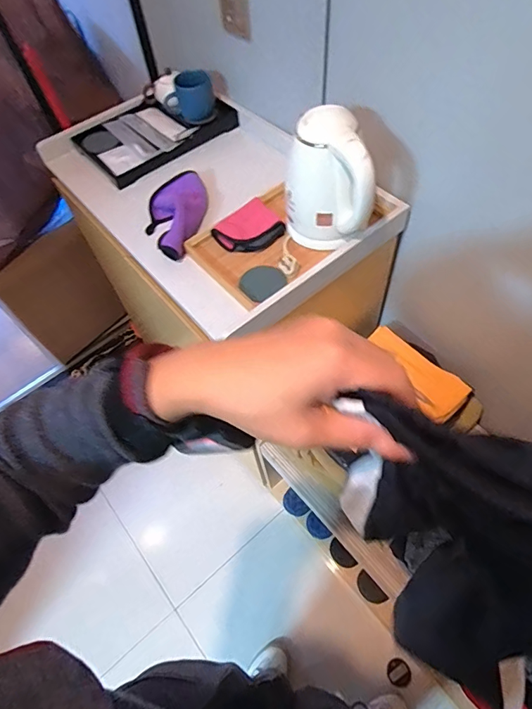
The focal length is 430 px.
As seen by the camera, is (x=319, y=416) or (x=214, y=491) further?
(x=214, y=491)

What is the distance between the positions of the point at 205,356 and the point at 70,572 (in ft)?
4.129

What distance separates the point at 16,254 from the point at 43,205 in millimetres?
187

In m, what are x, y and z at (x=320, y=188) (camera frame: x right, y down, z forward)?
(0.089, -0.269, 0.699)

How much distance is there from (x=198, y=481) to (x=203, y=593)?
0.323 metres

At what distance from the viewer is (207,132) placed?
998 mm

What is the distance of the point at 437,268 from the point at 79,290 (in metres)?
1.236

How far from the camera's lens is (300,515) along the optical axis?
4.099 ft

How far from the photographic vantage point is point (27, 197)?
4.371 feet

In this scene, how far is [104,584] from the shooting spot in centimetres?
123.7

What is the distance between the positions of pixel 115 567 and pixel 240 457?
0.474 meters

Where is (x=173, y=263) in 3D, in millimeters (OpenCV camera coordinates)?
(-171, -169, 804)

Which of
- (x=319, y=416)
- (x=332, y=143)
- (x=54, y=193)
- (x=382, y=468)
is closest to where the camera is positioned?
(x=319, y=416)

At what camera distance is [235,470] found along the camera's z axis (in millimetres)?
1424

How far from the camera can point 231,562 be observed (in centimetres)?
129.1

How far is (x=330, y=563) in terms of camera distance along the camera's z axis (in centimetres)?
121.3

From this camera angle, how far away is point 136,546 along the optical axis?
130.4cm

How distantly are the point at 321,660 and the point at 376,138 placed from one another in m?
1.254

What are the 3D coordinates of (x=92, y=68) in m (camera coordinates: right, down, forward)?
(-0.495, -0.818, 1.236)

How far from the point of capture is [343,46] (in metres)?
0.723

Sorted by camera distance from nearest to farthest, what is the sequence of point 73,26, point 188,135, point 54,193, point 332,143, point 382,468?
point 382,468 → point 332,143 → point 188,135 → point 73,26 → point 54,193

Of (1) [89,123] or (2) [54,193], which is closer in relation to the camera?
(1) [89,123]
